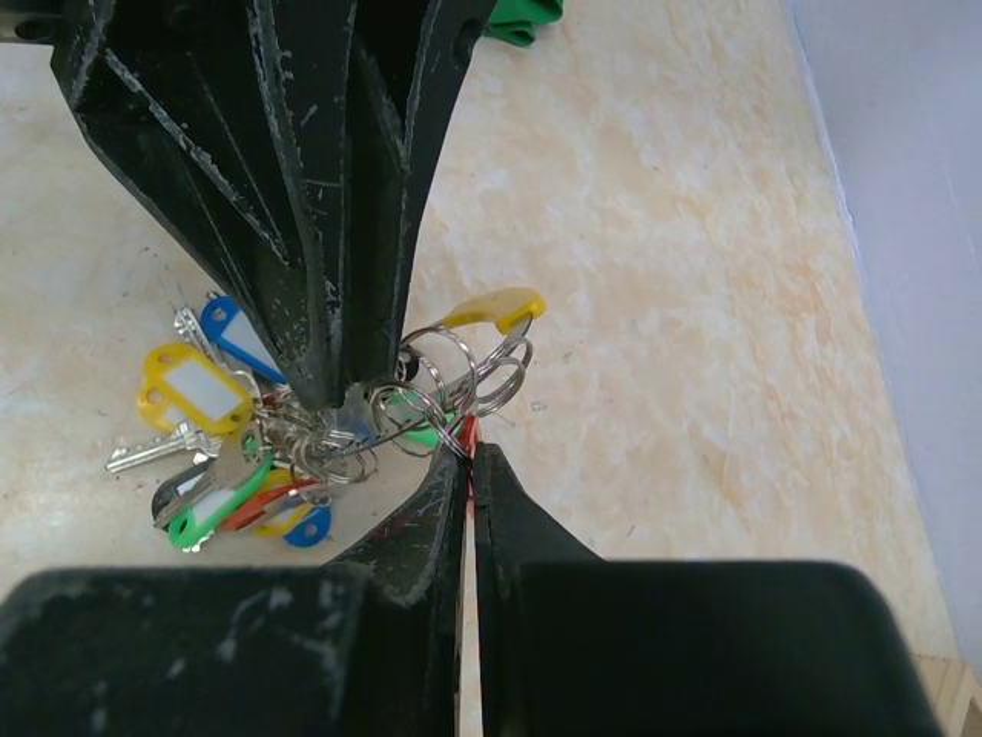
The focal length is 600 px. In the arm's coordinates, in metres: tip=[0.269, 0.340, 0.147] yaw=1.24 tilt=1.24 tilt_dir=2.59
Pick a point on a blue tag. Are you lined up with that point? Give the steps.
Blue tag: pixel (312, 530)
Spot straight below the gripper: (321, 495)
Error right in the picture ~ -0.001 m
Error up in the picture ~ -0.013 m
Picture right, in the arm's axes = (cos(yaw), sin(yaw)) = (cos(1.24), sin(1.24)) = (0.325, 0.946)
Picture up, in the arm's axes = (-sin(yaw), cos(yaw)) = (-0.946, 0.325)
Move = error right * picture right + error up * picture up = -0.001 * (0.325, 0.946) + (-0.013) * (-0.946, 0.325) = (0.012, -0.005) m
New position = tip + move = (0.269, 0.340) + (0.012, -0.005) = (0.281, 0.335) m
Distance to move = sqrt(0.012**2 + (-0.005)**2) = 0.013 m
Lined up (within 0.02 m)? 0.013 < 0.02, so yes
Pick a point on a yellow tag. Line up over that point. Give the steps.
Yellow tag: pixel (178, 369)
Spot straight below the gripper: (321, 495)
Error right in the picture ~ -0.059 m
Error up in the picture ~ 0.046 m
Picture right, in the arm's axes = (cos(yaw), sin(yaw)) = (cos(1.24), sin(1.24)) = (0.325, 0.946)
Picture up, in the arm's axes = (-sin(yaw), cos(yaw)) = (-0.946, 0.325)
Move = error right * picture right + error up * picture up = -0.059 * (0.325, 0.946) + 0.046 * (-0.946, 0.325) = (-0.063, -0.041) m
New position = tip + move = (0.269, 0.340) + (-0.063, -0.041) = (0.206, 0.299) m
Distance to move = sqrt((-0.063)**2 + (-0.041)**2) = 0.075 m
Lined up before the move (within 0.02 m)? 0.075 >= 0.02, so no
